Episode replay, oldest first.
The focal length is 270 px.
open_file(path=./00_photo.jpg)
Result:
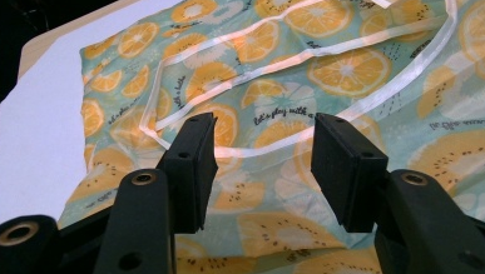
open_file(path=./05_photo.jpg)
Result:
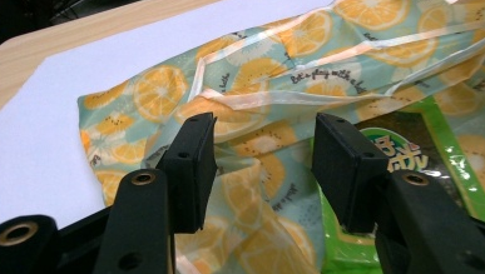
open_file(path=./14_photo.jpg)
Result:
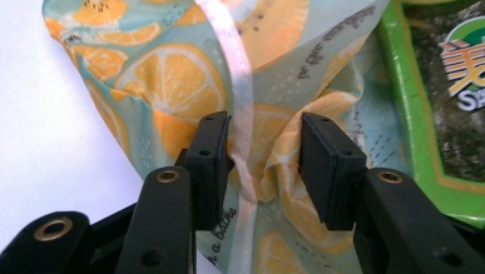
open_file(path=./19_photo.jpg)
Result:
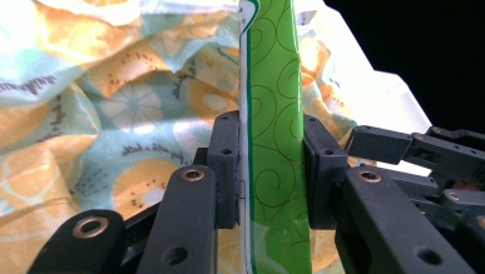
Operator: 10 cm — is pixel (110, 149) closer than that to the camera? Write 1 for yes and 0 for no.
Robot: 0
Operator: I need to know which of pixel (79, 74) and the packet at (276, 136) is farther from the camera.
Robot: pixel (79, 74)
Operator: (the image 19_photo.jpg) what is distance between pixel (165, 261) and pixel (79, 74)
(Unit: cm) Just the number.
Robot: 9.4
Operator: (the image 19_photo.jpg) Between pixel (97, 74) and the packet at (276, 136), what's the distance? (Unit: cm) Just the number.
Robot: 10.8
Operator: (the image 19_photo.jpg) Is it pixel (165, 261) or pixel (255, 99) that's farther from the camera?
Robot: pixel (255, 99)
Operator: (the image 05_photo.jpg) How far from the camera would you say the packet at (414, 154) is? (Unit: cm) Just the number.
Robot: 19.1
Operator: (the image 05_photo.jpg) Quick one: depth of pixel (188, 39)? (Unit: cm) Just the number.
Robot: 30.0
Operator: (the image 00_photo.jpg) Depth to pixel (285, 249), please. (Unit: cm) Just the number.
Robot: 12.2
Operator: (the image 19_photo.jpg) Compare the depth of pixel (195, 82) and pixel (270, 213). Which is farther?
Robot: pixel (195, 82)
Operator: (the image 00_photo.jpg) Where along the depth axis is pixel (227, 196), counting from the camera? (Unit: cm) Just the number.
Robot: 15.1
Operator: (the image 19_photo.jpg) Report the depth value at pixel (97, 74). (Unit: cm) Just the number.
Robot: 14.4
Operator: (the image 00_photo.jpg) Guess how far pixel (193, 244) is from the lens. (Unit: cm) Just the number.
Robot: 12.9
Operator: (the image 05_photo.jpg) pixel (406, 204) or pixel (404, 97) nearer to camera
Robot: pixel (406, 204)
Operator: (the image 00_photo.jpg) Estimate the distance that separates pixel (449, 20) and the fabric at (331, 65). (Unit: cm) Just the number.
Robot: 6.9
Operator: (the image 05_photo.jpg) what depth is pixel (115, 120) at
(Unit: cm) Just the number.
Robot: 22.9
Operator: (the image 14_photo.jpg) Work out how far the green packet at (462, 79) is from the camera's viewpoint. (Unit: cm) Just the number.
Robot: 11.5
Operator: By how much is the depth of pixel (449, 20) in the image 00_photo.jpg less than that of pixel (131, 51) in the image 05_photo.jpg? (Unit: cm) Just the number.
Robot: 14.8
